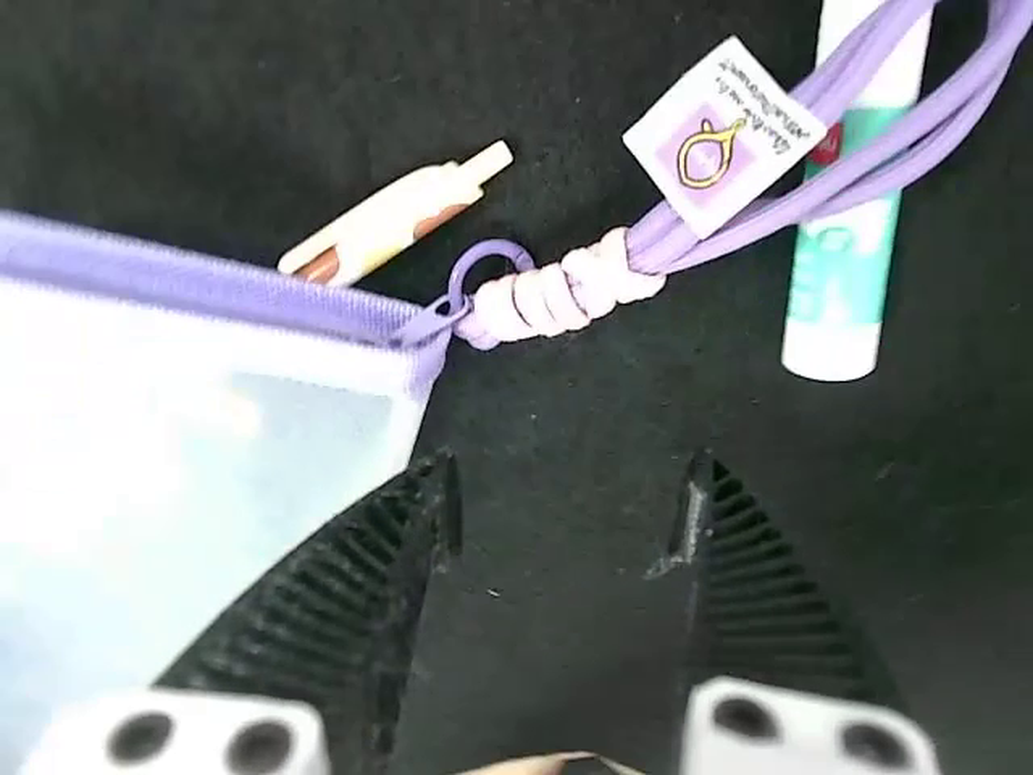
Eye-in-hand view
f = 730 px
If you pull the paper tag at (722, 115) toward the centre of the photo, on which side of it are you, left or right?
Left.
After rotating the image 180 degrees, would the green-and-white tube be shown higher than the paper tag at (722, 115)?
Yes.
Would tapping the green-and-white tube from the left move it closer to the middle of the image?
No.
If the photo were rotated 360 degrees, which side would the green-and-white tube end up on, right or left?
Right.
